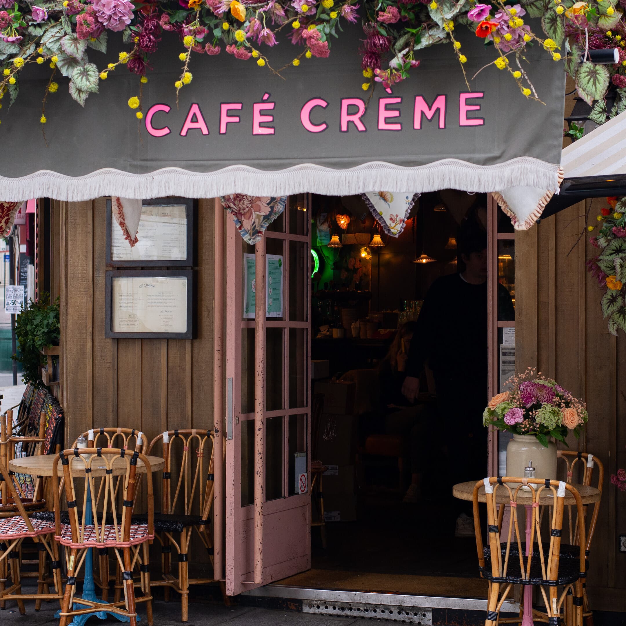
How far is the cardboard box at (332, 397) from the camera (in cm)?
669.5
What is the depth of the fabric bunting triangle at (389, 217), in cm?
432.4
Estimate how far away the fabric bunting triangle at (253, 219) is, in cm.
469.9
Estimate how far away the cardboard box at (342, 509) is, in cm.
668.0
